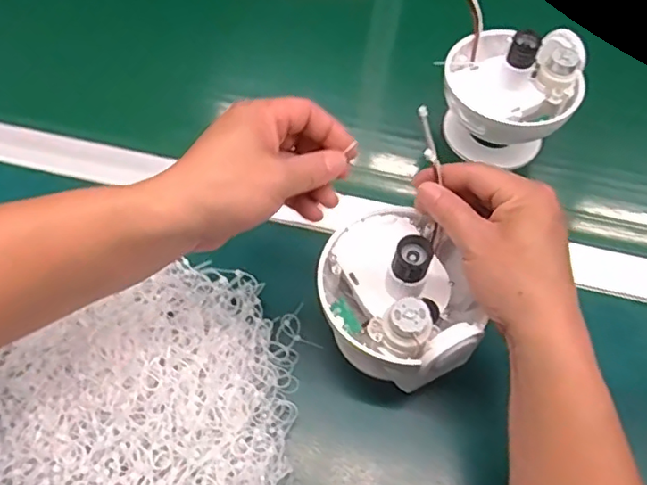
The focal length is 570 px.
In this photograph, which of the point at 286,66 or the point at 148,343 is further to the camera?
the point at 286,66

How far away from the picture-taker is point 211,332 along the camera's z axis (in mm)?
416

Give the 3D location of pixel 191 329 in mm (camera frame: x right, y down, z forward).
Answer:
(-97, 64, 416)

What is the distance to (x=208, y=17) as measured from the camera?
0.872 m

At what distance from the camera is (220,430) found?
0.381 m

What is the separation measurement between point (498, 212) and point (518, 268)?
0.146ft

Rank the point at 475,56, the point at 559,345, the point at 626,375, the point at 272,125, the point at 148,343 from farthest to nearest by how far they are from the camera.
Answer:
1. the point at 475,56
2. the point at 626,375
3. the point at 148,343
4. the point at 272,125
5. the point at 559,345

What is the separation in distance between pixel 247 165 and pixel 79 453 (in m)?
0.219

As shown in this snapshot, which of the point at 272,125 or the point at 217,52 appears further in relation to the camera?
the point at 217,52

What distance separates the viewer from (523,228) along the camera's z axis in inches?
13.13

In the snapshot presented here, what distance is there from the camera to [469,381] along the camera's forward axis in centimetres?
41.4

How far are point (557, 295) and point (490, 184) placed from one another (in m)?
0.080

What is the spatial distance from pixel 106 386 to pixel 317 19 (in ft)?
2.117

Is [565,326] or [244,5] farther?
[244,5]

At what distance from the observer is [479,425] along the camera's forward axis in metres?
0.401

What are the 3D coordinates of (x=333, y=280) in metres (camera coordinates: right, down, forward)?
(0.007, 0.027, 0.409)

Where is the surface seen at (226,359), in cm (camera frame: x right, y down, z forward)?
(-7.0, 8.4, 40.7)

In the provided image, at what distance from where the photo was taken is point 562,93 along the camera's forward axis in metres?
0.490

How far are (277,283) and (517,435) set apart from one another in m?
0.216

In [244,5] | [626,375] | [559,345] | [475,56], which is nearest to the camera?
[559,345]

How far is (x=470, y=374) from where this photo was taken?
1.362 feet

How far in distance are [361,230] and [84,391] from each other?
22.0cm

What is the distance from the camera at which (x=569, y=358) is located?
1.030 ft
